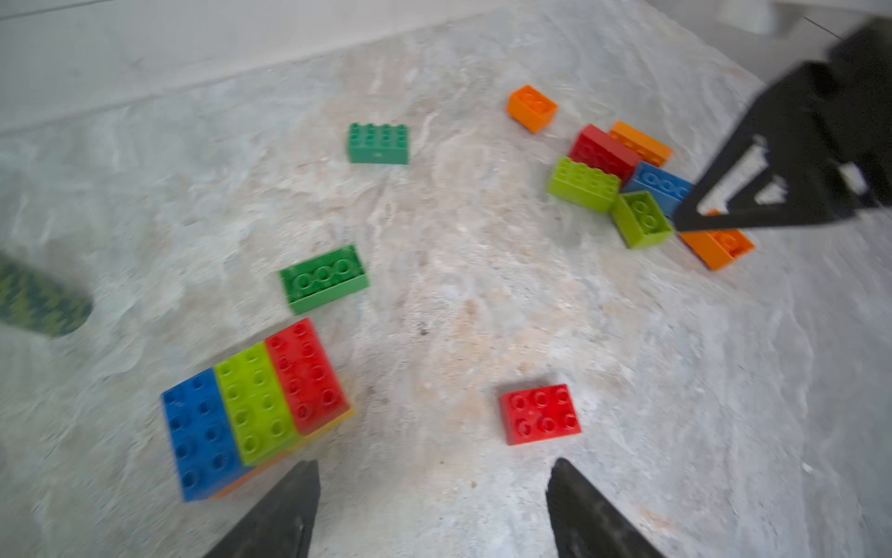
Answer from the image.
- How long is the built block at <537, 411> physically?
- 4.9 centimetres
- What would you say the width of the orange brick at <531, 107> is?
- 5.2 centimetres
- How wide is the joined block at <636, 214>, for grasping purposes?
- 4.0 centimetres
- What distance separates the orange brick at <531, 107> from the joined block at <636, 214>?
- 16.0 centimetres
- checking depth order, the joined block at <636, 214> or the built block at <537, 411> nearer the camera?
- The built block
